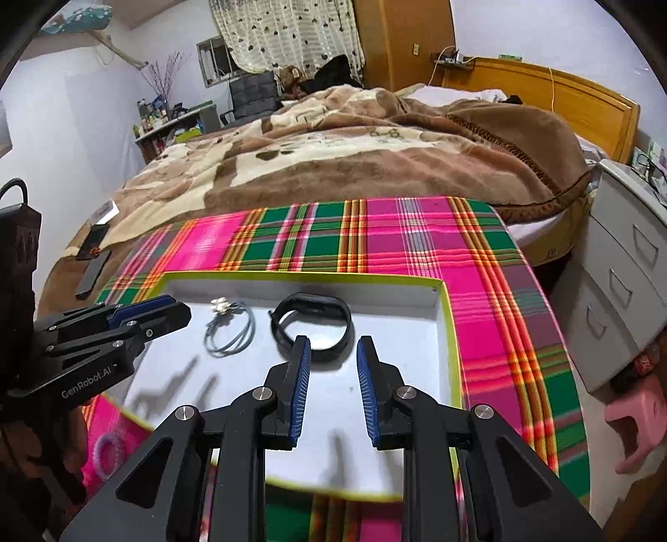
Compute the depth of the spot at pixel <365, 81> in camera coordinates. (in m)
Approximately 1.883 m.

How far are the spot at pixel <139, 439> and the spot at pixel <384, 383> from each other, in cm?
Around 21.9 cm, point to point.

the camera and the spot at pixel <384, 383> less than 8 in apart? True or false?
True.

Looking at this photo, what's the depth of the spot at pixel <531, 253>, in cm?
It's about 50.1 cm away.

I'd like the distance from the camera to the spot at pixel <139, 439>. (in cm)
I'd estimate 14.2 cm.

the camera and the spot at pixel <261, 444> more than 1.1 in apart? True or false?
True.

